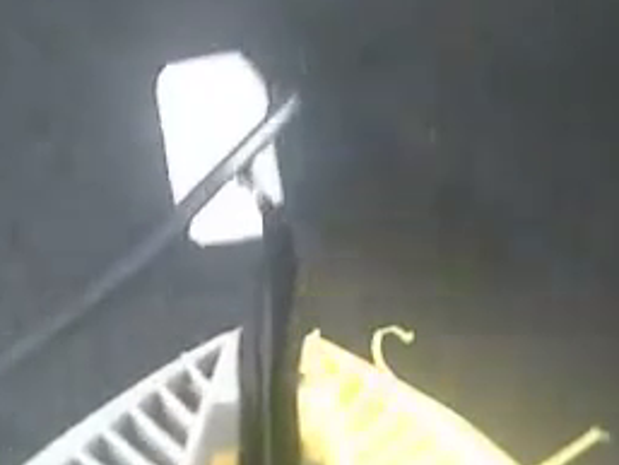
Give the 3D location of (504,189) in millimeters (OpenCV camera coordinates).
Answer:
(52, -12, 288)

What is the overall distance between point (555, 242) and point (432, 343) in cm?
4.2

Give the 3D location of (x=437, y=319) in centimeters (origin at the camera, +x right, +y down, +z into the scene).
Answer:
(3.3, 2.3, 28.4)

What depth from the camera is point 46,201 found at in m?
0.309

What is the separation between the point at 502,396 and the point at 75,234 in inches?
4.86

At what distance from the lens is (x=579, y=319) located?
278mm

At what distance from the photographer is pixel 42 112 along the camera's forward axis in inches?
12.41

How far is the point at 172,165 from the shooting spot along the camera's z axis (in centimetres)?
30.5

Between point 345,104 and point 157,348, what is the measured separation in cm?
8.3

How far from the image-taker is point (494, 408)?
27.7 centimetres

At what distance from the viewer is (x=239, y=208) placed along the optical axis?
0.981ft

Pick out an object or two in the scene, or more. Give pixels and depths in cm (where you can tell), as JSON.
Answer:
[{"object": "thin black cable", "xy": [87, 292]}, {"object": "small white plug", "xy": [208, 131], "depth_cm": 30.5}]

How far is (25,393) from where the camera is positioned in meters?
0.298

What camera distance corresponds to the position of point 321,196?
0.295m
